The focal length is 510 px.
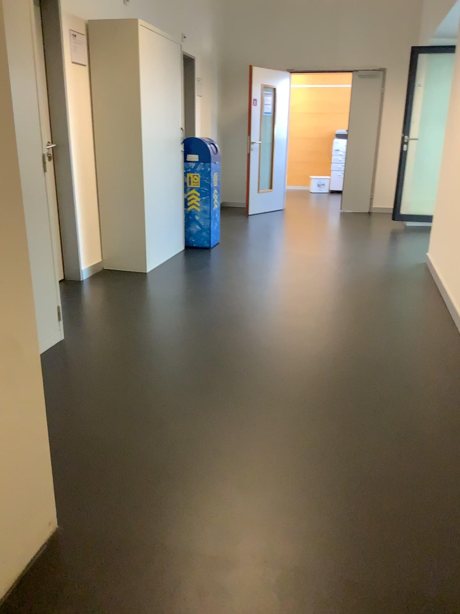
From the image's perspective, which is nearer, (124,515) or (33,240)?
(33,240)

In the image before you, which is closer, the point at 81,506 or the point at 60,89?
the point at 81,506

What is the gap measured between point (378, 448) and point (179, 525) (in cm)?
81

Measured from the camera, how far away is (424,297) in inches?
146

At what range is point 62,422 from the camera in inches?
79.8

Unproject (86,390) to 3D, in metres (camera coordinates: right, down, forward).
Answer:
(-0.64, 0.41, 2.28)

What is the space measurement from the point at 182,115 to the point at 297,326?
9.13 feet

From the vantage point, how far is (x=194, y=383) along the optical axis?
2377 millimetres

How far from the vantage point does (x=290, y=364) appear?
2596mm

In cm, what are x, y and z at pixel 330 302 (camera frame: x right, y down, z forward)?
(71, 1, 356)

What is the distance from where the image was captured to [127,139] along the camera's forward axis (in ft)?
13.1

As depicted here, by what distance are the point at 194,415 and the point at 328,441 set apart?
1.81 ft

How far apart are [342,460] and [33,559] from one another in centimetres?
105

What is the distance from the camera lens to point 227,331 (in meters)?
3.01

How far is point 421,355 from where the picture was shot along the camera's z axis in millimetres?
2727

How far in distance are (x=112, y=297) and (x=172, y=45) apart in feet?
7.69

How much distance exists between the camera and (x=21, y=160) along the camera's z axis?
3.83 feet

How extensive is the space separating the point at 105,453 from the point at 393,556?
3.30 feet

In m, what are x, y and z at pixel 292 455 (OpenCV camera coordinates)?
(0.23, 0.56, 1.85)

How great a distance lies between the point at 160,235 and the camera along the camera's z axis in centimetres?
447

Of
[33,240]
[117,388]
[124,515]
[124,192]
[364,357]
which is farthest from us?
[124,192]

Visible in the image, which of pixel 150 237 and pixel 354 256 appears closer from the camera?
pixel 150 237

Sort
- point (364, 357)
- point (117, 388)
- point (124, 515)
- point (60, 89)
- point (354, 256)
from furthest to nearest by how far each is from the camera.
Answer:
point (354, 256), point (60, 89), point (364, 357), point (117, 388), point (124, 515)
